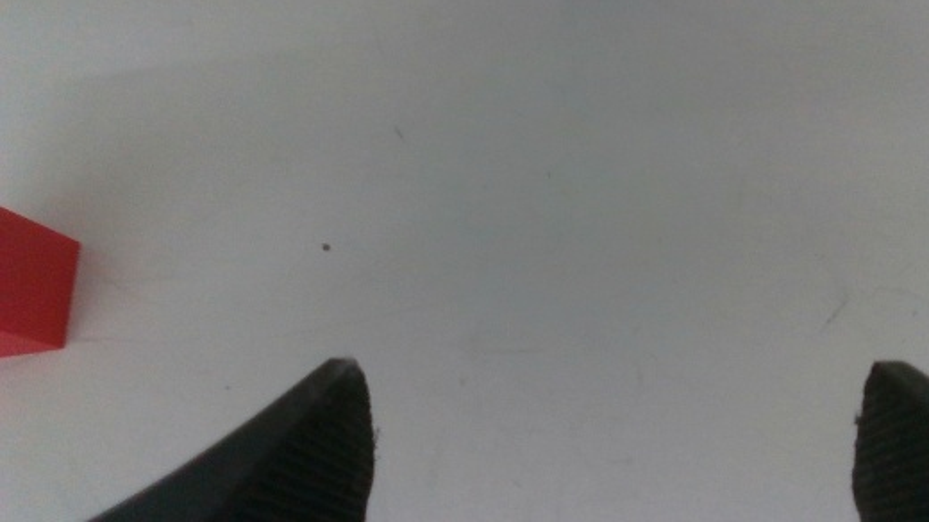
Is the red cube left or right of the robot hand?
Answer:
Left
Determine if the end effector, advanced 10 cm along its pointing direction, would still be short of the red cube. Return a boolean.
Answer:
True
